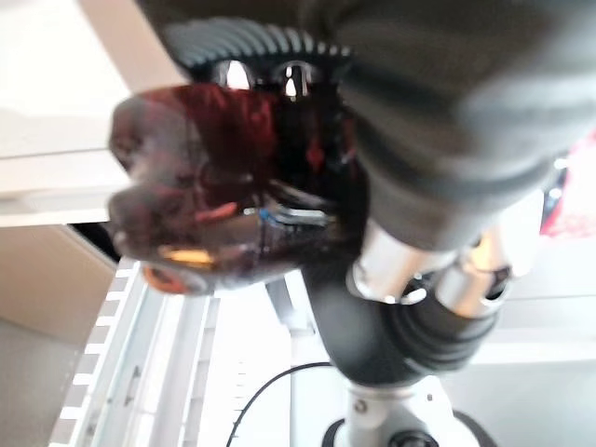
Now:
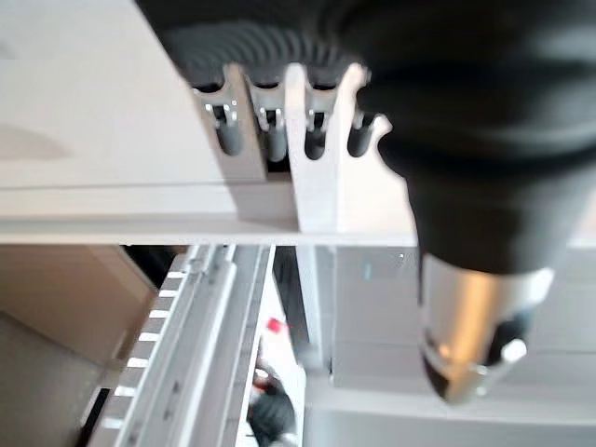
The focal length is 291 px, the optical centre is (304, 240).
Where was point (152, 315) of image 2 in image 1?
[108, 296]
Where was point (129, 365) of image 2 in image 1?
[86, 352]
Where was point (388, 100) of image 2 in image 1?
on the gripper
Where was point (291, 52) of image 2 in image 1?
on the gripper
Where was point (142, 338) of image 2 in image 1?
[97, 323]
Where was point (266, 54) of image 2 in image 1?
on the gripper
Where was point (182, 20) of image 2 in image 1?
on the gripper
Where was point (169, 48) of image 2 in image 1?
on the gripper
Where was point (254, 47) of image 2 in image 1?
on the gripper
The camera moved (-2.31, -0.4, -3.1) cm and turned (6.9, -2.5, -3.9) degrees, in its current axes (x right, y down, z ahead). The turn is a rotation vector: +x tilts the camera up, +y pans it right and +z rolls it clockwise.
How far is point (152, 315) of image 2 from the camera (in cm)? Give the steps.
Match in image 1: (108, 296)
Lens distortion: small
With the camera's turn undone = (108, 296) rotated by (-6.9, 2.5, 3.9) degrees = (116, 318)
Shift in x = 116 - 152 = -36 px
Pixels from centre = 116 - 304 = -188 px
Depth = (focal length · move right - pixels from centre · move ahead) / shift = (291 · (-2.31) - (-188) · (-3.1)) / (-36) = (-672.21 - 582.8) / (-36) = -1255.01 / (-36) = 34.9 cm
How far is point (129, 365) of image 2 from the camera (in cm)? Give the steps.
Match in image 1: (86, 352)
Lens distortion: small
With the camera's turn undone = (86, 352) rotated by (-6.9, 2.5, 3.9) degrees = (86, 375)
Shift in x = 86 - 129 = -43 px
Pixels from centre = 86 - 304 = -218 px
Depth = (focal length · move right - pixels from centre · move ahead) / shift = (291 · (-2.31) - (-218) · (-3.1)) / (-43) = (-672.21 - 675.8) / (-43) = -1348.01 / (-43) = 31.3 cm
